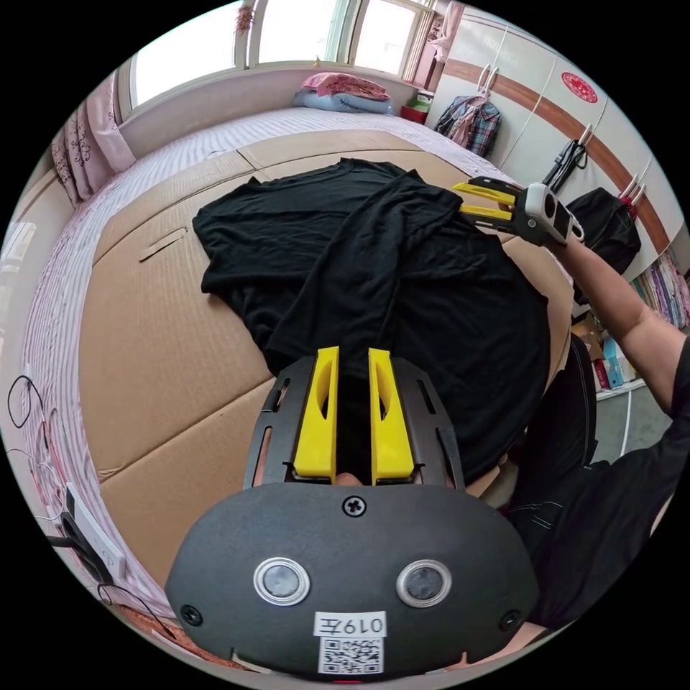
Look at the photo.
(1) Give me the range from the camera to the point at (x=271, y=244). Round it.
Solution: 0.35 meters.
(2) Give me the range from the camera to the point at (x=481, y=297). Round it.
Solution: 0.37 meters.
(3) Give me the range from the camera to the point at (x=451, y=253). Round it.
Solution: 0.39 meters.
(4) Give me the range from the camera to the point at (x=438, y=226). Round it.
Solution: 0.41 meters.
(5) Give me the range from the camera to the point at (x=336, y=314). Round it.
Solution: 0.30 meters.
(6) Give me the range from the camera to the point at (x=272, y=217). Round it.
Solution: 0.38 meters.
